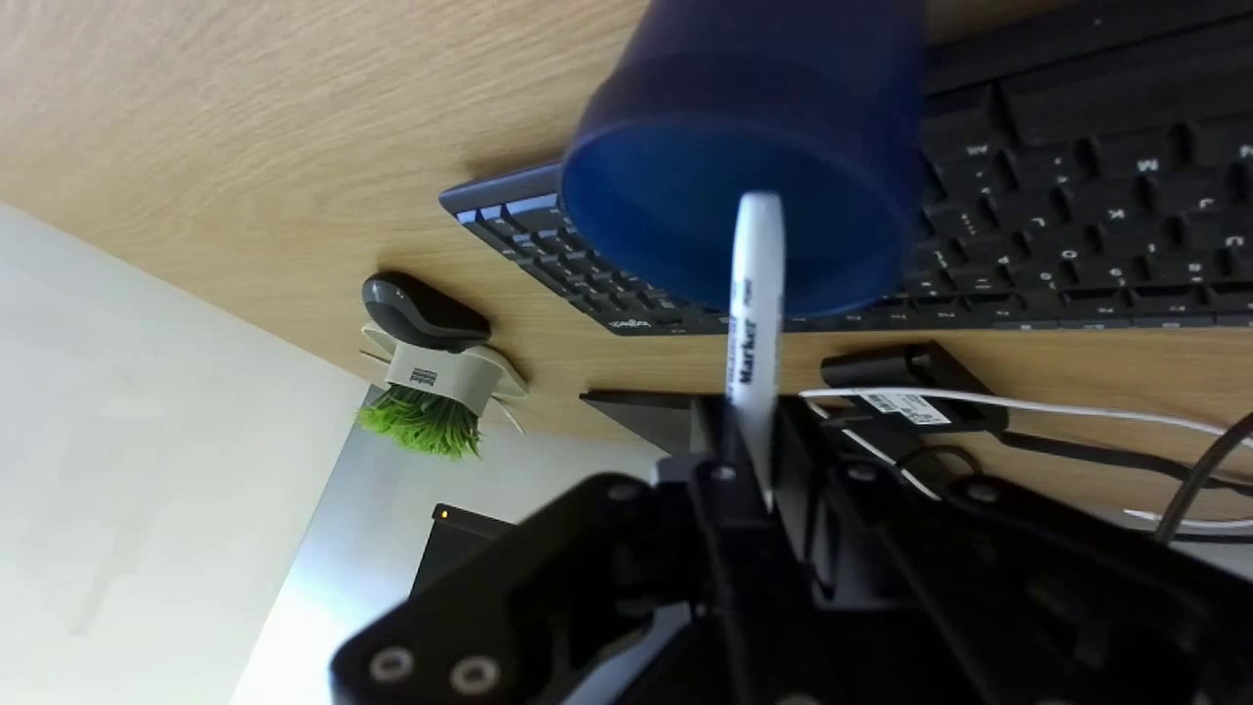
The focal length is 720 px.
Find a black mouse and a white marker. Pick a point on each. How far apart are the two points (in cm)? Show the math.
Black mouse: pixel (419, 316), depth ≈ 51.0 cm
White marker: pixel (759, 223), depth ≈ 15.1 cm
Offset across the image ≈ 17.5 cm
Depth offset = 51.0 - 15.1 = 35.9 cm
Distance = √(offset across the image² + depth offset²) = √(17.5² + 35.9²) = 39.9 cm
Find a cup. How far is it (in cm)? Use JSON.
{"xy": [759, 99], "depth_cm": 12.4}
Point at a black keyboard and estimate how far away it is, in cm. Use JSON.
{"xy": [1085, 209], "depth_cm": 20.9}
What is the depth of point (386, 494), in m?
1.136
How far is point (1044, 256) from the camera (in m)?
0.237
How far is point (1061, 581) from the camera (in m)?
0.108
